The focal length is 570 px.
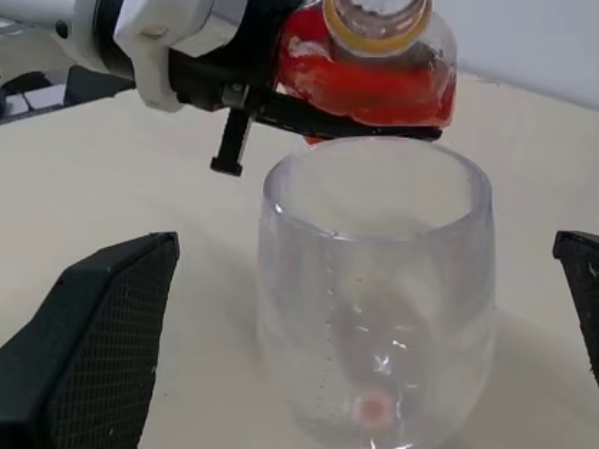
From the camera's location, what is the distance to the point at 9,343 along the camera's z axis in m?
0.07

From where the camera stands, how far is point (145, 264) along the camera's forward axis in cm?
8.8

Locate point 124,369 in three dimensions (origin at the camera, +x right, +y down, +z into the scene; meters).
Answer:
(-0.024, 0.020, 0.078)

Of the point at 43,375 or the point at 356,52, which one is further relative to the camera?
the point at 356,52

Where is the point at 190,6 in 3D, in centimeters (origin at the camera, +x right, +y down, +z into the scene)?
(-3.3, -6.6, 16.7)

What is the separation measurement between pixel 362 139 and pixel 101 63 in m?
0.14

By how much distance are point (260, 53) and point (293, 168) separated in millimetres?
67

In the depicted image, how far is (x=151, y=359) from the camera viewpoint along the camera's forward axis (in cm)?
9.1

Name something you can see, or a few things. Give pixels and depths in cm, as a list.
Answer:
- red drink (359, 91): 19.3 cm

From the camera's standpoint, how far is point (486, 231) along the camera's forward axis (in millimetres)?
162

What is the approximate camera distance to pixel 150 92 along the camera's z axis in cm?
22.8

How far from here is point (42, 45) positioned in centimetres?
24.3

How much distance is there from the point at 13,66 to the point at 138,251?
21.0 cm

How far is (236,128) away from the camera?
9.44 inches

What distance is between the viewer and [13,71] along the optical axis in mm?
258

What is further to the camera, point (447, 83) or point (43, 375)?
point (447, 83)

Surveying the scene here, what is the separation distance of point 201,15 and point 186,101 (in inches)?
2.81
